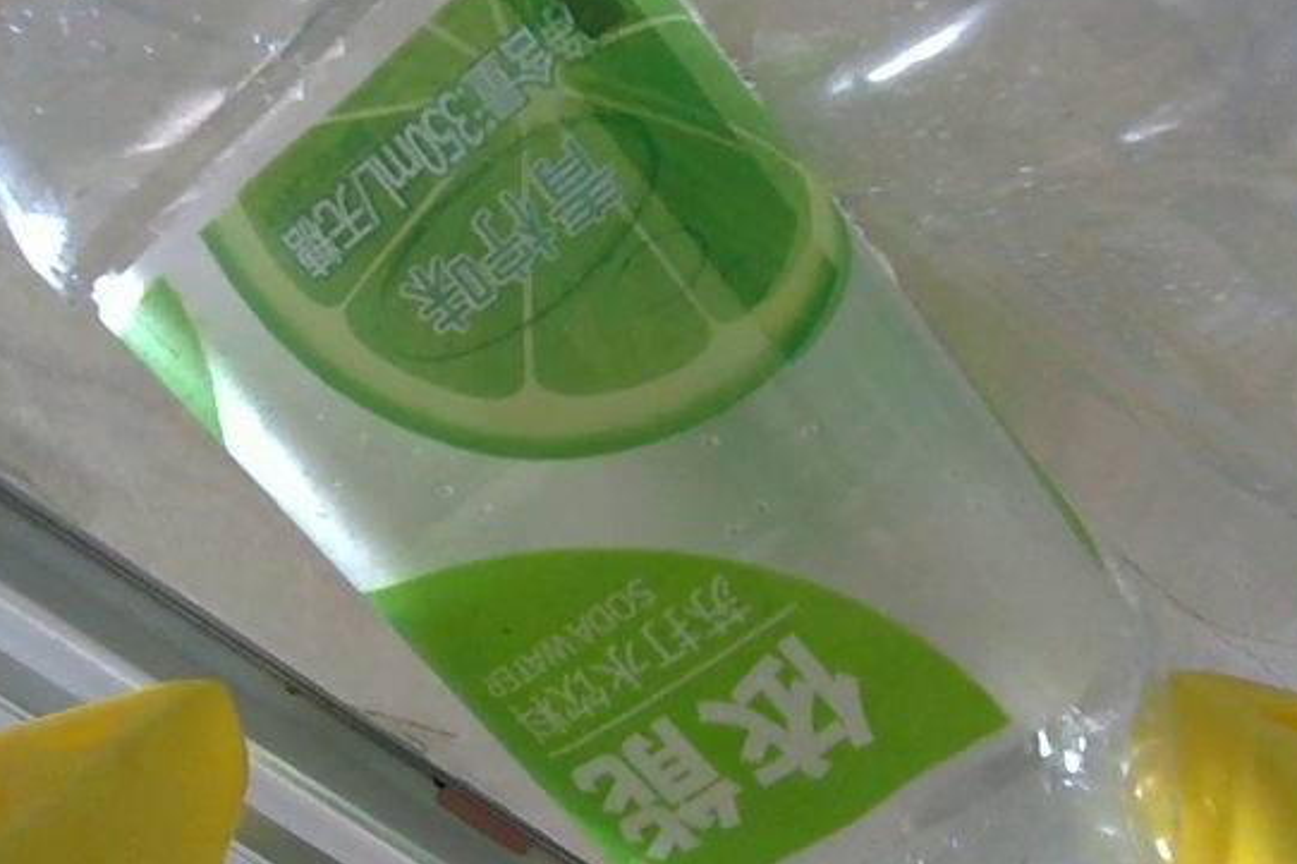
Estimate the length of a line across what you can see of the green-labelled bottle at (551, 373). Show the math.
Real size ≈ 5.0 cm
Endpoints: (343, 573), (791, 144)
Apparent size = √((791 − 343)² + (573 − 144)²) = 620 px
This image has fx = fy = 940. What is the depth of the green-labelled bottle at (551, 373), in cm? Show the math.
Distance = focal length × real size / apparent size = 940 × 5.0 / 620 = 7.6 cm
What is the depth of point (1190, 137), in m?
0.116
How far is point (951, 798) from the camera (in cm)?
8.0
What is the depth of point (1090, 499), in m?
0.129
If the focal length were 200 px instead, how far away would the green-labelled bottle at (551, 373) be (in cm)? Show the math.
Distance = focal length × real size / apparent size = 200 × 5.0 / 620 = 1.6 cm
